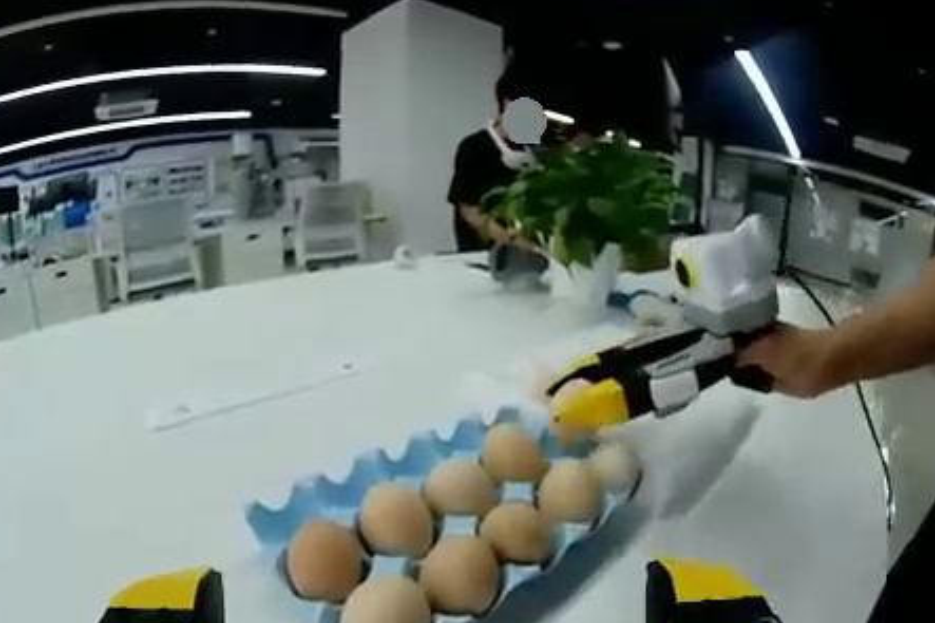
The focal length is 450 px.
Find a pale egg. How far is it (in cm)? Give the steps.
Location: (397, 524)
Opposite edges: (359, 519), (433, 519)
Span in pixels = 433 − 359 = 74 px
True span ≈ 4.0 cm
Distance = focal length × true span / span in pixels = 450 × 4.0 / 74 = 24.3 cm
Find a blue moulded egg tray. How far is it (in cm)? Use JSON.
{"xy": [317, 497], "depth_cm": 27.0}
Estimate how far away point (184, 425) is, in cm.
39.2
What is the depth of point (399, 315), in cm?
73.3
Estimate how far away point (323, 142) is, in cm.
583.7
